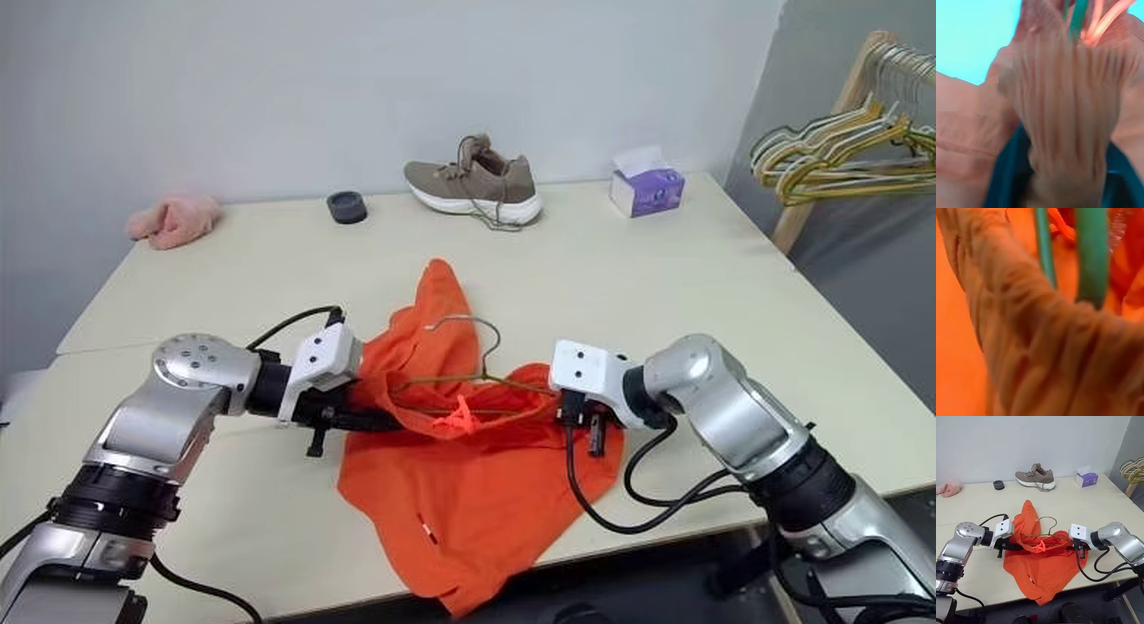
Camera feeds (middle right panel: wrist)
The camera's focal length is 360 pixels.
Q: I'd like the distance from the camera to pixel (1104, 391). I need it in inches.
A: 2 in.
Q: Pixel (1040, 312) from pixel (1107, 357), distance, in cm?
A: 1 cm.
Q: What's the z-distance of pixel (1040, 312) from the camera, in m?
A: 0.05 m.
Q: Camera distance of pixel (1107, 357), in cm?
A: 5 cm.
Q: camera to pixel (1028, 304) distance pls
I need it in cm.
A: 5 cm.
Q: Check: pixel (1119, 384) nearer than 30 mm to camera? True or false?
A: False.
